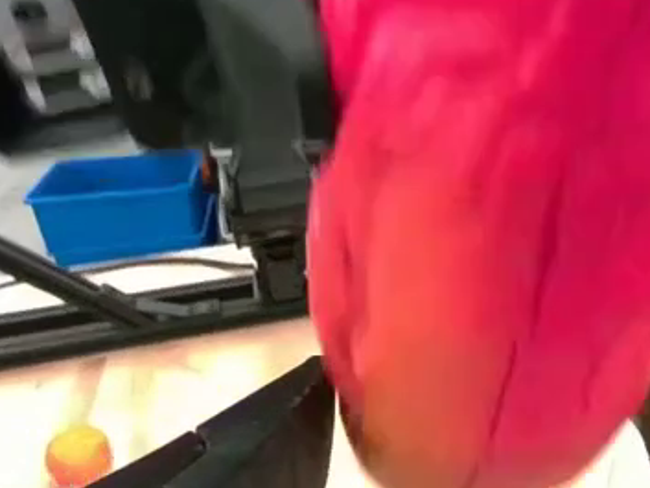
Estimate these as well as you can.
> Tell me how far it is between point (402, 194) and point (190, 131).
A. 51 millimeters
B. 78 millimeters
B
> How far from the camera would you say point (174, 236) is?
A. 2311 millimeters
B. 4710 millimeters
A
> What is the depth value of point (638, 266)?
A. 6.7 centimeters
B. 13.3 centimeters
A
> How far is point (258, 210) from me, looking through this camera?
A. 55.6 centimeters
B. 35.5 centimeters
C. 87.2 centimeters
A
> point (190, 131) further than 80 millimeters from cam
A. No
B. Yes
B
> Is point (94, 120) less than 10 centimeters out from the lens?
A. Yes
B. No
B
